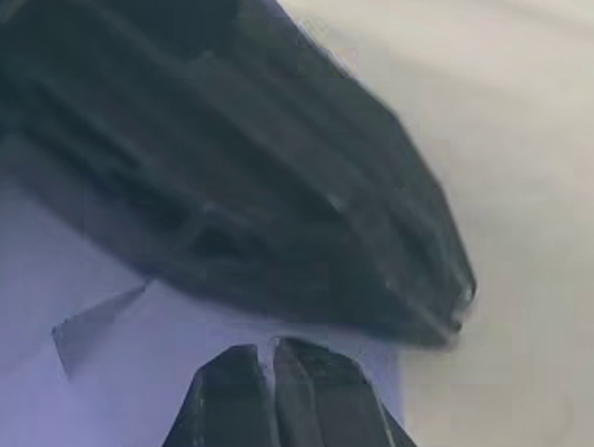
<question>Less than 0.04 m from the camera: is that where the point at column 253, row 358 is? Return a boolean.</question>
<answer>false</answer>
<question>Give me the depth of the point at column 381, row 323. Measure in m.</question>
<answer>Maybe 0.100 m.</answer>
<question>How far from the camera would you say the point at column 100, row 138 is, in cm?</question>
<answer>Around 9.3 cm.</answer>
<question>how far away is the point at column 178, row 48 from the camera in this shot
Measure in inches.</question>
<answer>Depth: 3.7 in.</answer>
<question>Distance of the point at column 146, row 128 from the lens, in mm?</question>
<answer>Around 93 mm.</answer>
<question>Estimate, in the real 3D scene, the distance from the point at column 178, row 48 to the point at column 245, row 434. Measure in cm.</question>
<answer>About 4.8 cm, straight-line.</answer>
